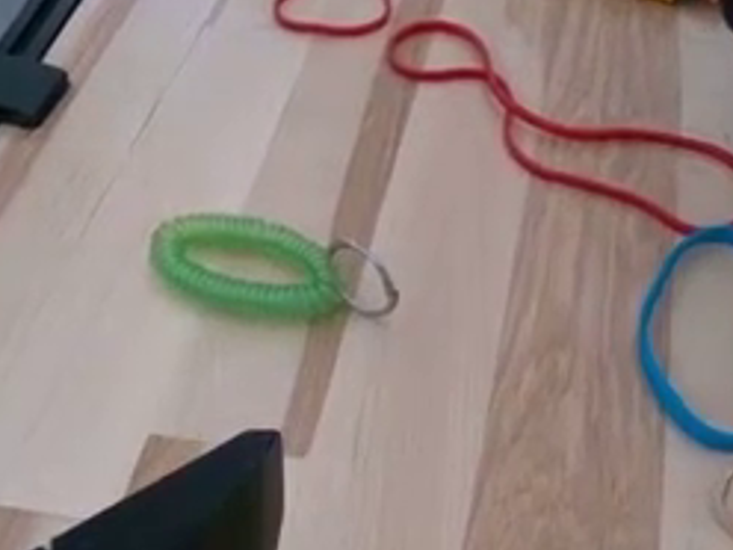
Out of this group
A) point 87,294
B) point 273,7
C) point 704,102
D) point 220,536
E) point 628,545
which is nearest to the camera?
point 220,536

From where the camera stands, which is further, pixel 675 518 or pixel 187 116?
pixel 187 116

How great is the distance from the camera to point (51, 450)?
0.26 meters

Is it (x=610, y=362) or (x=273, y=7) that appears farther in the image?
(x=273, y=7)

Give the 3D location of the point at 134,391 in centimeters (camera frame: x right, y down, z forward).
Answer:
(-6.3, 3.2, 26.8)

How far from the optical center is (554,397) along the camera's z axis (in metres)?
0.25

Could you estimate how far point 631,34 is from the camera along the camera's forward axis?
0.34 meters

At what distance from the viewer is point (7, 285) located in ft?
0.98

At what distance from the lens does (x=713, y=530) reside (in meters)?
0.22

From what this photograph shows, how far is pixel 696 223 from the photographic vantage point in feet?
0.93

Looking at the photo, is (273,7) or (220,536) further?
(273,7)

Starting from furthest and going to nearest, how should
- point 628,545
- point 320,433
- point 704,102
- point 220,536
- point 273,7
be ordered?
point 273,7 → point 704,102 → point 320,433 → point 628,545 → point 220,536

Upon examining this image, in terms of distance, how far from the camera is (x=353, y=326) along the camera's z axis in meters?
0.27

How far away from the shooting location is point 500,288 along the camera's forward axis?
10.89 inches

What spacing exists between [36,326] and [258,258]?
0.07 metres

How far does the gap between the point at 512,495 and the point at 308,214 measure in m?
0.11

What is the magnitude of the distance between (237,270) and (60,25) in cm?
15.2

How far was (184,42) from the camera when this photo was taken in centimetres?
36.5

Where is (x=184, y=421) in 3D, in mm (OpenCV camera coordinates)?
(-48, 39, 260)

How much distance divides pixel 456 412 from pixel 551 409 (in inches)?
0.98

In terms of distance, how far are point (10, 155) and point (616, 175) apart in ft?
0.66

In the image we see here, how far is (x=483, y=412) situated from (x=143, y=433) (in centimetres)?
9.0

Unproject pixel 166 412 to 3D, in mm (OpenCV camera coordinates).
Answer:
(-53, 37, 262)
